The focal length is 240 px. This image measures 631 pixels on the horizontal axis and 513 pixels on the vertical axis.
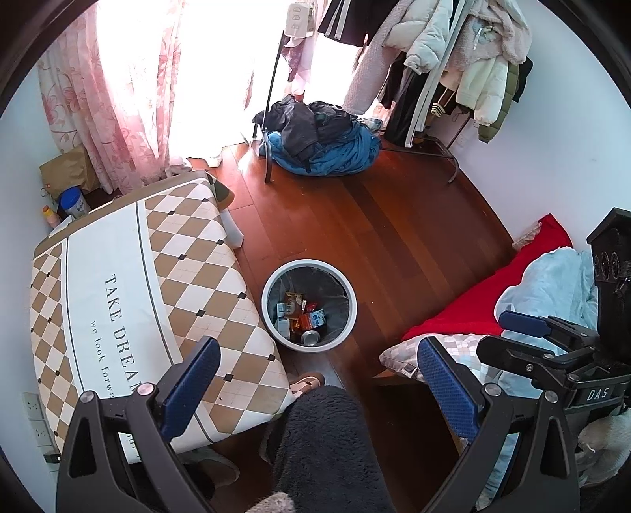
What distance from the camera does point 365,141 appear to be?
3.633ft

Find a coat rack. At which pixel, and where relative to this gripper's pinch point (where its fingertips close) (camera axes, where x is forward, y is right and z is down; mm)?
[451, 156], offset (1352, 1011, -869)

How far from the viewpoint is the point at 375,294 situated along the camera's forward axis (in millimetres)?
1007

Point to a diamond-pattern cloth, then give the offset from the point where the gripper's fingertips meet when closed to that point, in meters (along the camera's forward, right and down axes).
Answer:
[118, 284], offset (0.233, -0.395, -0.001)

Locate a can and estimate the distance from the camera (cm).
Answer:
(310, 337), 75.2 cm

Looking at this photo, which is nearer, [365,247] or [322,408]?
[322,408]

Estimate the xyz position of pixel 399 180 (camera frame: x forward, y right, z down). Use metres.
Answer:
(1.407, 0.520, -0.557)

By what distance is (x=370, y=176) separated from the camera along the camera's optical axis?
135.1 cm

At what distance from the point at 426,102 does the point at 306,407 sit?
4.193 feet

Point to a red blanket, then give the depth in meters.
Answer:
(493, 292), 0.662 meters

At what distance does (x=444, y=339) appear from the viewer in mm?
537

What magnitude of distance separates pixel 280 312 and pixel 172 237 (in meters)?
0.430

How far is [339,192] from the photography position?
1225mm

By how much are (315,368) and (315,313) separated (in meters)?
0.210

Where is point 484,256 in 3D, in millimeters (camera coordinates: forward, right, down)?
(1314, 1090, -76)

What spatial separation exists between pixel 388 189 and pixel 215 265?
118.3cm

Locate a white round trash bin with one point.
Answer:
(272, 316)

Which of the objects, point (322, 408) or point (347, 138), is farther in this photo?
point (347, 138)

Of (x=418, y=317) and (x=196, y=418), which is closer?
(x=196, y=418)

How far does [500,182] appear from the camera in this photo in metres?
1.348

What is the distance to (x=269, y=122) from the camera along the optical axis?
3.514 ft

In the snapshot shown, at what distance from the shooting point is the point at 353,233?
3.692ft
